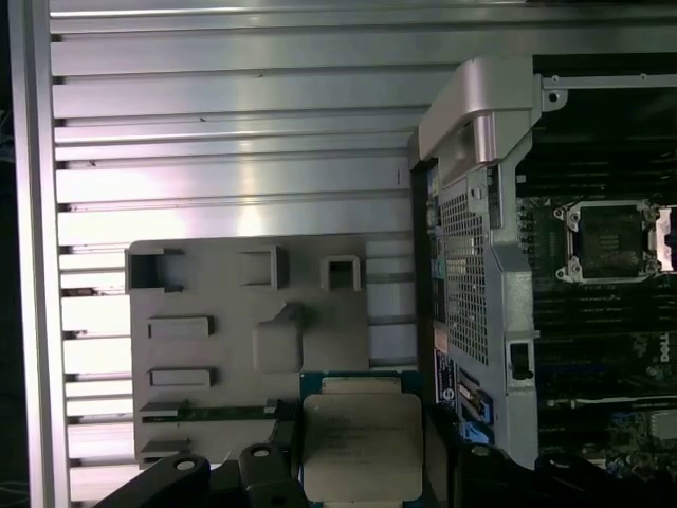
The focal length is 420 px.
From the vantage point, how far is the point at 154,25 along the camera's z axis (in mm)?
389

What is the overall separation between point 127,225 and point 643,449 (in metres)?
0.523

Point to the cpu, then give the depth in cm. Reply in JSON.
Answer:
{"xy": [360, 446], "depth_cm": 14.4}

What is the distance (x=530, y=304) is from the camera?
0.227 meters

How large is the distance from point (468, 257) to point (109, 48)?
1.234ft

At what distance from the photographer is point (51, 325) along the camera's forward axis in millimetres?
386

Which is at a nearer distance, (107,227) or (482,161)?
(482,161)

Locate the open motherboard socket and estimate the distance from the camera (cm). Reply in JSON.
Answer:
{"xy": [614, 238], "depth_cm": 38.0}

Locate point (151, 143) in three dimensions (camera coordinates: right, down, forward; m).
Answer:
(-0.175, -0.108, 0.390)

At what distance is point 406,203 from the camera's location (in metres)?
0.396

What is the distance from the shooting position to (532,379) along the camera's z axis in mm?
228

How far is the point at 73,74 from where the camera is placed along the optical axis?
388 mm

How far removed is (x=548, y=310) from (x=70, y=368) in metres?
0.446

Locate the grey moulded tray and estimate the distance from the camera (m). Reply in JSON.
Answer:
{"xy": [213, 350], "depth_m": 0.384}

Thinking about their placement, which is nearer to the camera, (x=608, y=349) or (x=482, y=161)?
(x=482, y=161)

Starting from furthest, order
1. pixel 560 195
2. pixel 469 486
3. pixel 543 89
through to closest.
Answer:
pixel 560 195, pixel 543 89, pixel 469 486

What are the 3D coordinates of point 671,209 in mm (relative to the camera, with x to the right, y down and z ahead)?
(300, -45, 372)

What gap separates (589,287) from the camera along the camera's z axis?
0.381 m

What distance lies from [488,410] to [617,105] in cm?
21.3

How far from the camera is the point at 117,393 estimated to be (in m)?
0.389
